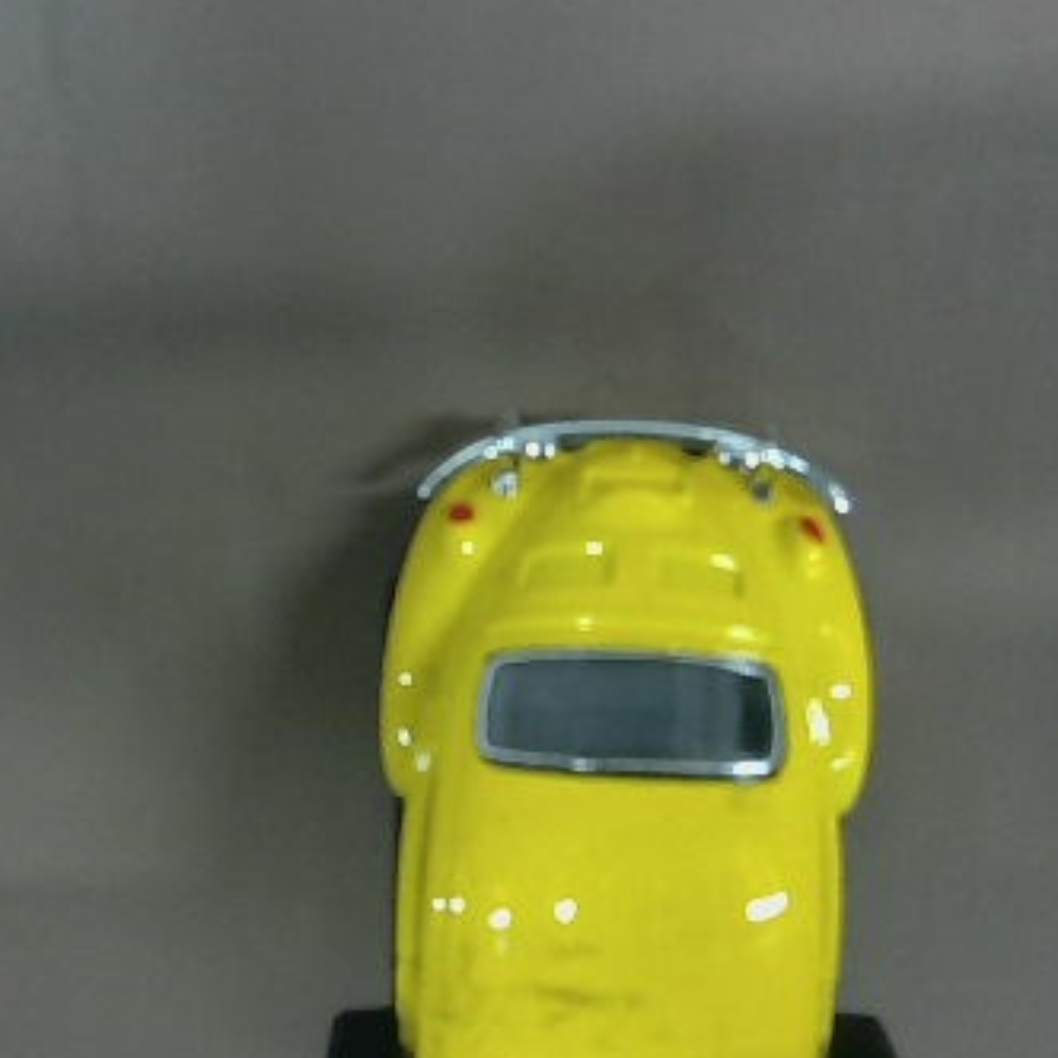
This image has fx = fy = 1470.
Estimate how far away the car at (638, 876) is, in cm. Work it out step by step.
Physical span ≈ 4.0 cm
Edges: (399, 876), (839, 876)
Apparent span = 839 - 399 = 440 px
Distance from the camera = focal length * physical span / apparent span = 1470 * 4.0 / 440 = 13.4 cm
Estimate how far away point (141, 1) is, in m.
0.141
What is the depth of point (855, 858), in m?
0.168
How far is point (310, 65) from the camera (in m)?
0.142
